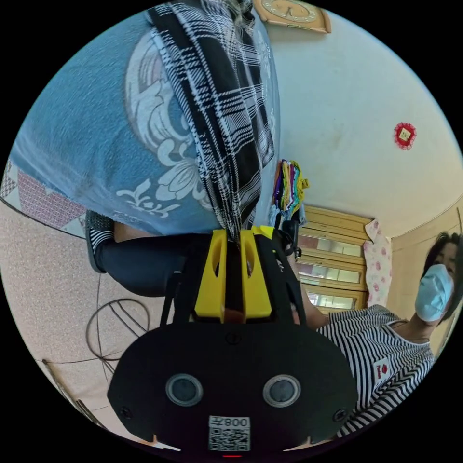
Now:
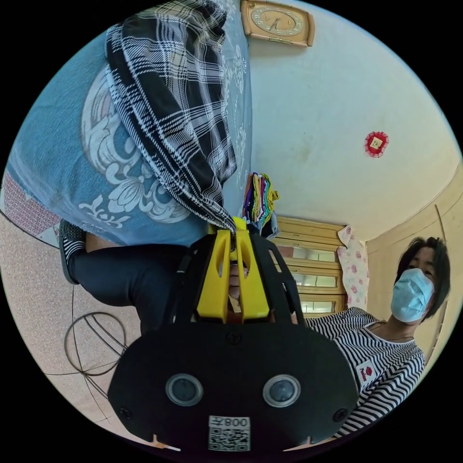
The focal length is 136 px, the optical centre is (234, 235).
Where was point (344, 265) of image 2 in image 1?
[369, 260]
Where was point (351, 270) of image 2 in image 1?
[375, 267]
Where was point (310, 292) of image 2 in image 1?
[331, 287]
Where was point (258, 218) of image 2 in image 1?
[287, 207]
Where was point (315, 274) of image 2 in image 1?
[338, 267]
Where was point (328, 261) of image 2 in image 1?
[353, 255]
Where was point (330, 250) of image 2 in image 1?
[356, 243]
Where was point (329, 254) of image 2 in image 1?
[354, 248]
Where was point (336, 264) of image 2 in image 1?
[361, 259]
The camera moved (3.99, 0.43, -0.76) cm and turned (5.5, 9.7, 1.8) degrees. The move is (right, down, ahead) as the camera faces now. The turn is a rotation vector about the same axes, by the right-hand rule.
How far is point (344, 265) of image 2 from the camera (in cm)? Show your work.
Match in image 1: (369, 260)
Lens distortion: too large to triangulate
Depth ≈ 160.1 cm
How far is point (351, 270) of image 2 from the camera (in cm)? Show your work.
Match in image 1: (375, 267)
Lens distortion: too large to triangulate
Depth ≈ 152.6 cm
